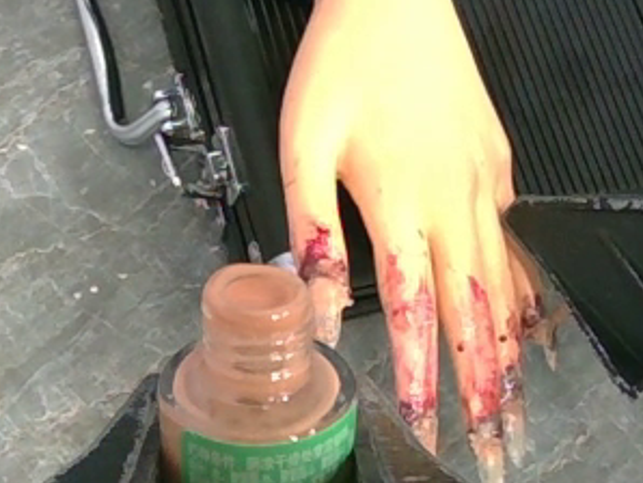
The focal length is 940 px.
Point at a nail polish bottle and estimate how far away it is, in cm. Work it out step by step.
Location: (255, 393)
Opposite edges: (162, 453), (350, 453)
Size in pixels = 350 - 162 = 188 px
Actual size ≈ 2.3 cm
Depth = focal length * actual size / size in pixels = 940 * 2.3 / 188 = 11.5 cm
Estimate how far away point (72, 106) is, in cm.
41.8
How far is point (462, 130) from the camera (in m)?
0.32
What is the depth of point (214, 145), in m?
0.36
